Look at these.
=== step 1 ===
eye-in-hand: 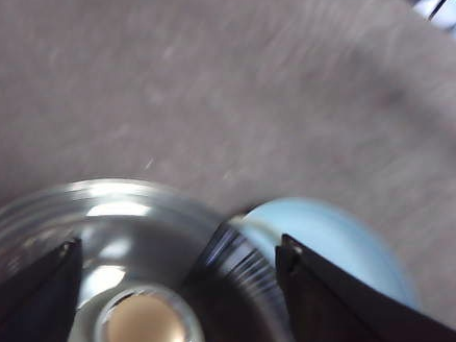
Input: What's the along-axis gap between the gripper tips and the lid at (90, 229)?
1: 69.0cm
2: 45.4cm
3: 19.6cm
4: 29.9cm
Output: 3
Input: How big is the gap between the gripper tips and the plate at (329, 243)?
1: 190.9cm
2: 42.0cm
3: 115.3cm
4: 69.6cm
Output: 2
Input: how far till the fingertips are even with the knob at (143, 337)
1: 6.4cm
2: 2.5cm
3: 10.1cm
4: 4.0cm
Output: 1
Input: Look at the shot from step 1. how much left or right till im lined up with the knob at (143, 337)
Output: 1.7cm left
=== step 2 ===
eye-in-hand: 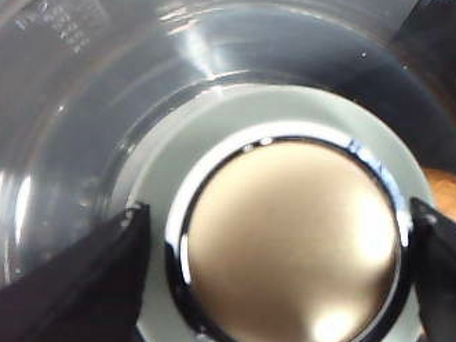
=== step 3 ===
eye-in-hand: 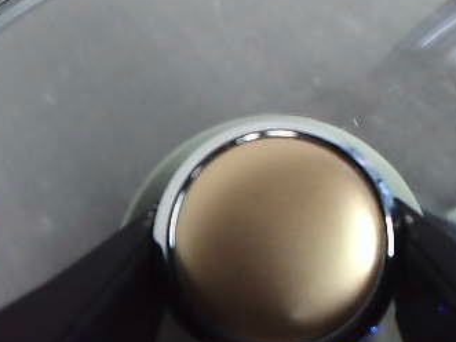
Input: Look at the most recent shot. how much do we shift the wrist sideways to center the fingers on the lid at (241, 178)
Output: 0.6cm left
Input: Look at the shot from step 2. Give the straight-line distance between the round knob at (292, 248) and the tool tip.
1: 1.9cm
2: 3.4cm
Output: 1
